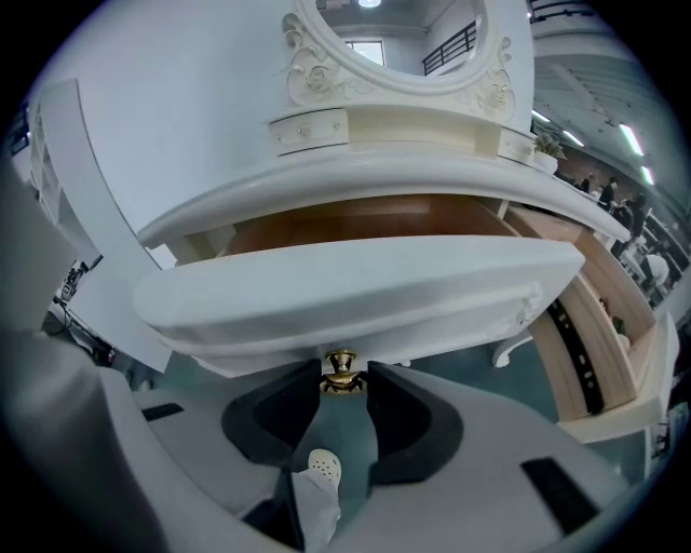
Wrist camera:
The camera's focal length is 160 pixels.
From this vantage point, how far off is pixel (328,162)?

9.9 cm

Determine whether pixel (430,160) or pixel (294,382) is closer to the camera.

pixel (294,382)

Camera-wise, pixel (353,137) or the knob @ (340,365), which is closer?

the knob @ (340,365)

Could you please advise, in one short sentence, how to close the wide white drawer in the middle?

Push its front gently and evenly until it slides fully shut.

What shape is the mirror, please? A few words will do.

Rounded, like an oval.

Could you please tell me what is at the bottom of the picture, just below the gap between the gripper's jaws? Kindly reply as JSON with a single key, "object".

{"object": "white clog shoe"}

